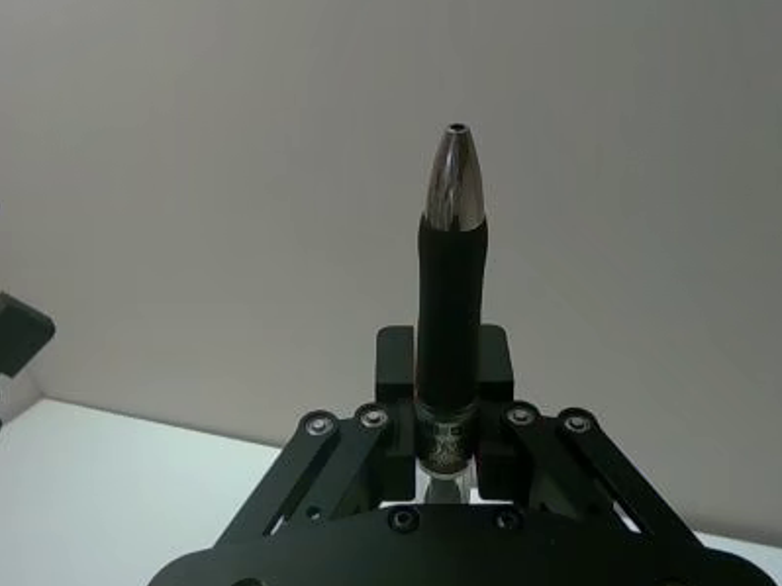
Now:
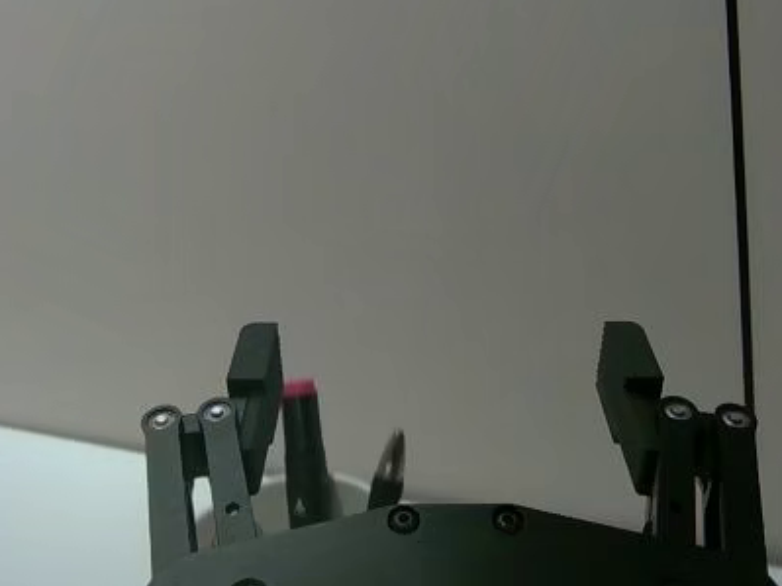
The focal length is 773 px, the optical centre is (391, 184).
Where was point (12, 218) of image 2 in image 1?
[224, 245]
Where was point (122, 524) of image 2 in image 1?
hidden
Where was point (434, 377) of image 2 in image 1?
[737, 396]
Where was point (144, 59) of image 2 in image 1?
[319, 57]
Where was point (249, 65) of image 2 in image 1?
[440, 42]
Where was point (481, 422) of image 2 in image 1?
out of view
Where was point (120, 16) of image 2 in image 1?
[284, 13]
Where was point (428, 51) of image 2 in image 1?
out of view
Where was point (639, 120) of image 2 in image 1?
out of view
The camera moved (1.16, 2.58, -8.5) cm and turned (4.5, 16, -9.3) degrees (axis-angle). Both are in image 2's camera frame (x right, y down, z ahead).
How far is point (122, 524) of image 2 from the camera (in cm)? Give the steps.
In image 1: hidden, so can't triangulate
Depth ≈ 48.2 cm
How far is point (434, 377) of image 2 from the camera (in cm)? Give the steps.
In image 1: (737, 396)
Lens distortion: small
Without the rotation = (737, 396) rotated by (-4.5, -16, 9.3) degrees = (467, 479)
Parallax in y = 479 - 377 = 102 px
Pixels from centre = 479 - 184 = 295 px
Depth = (focal length × move down - pixels from centre × move ahead) / parallax = (773 × 2.58 - 295 × (-8.5)) / 102 = (1994.34 - (-2507.5)) / 102 = 4501.84 / 102 = 44.1 cm
